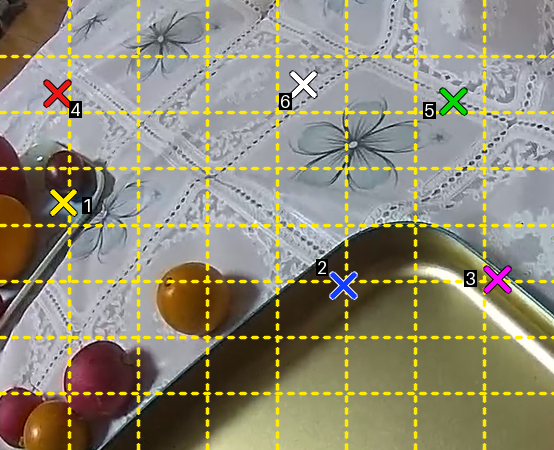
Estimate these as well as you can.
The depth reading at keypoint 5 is 35.1 cm.
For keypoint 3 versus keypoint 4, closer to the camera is keypoint 3.
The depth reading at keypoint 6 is 40.8 cm.
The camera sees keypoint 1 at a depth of 46.8 cm.
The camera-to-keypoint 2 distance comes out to 28.0 cm.
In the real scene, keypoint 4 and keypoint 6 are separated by 25.9 cm, point to point.
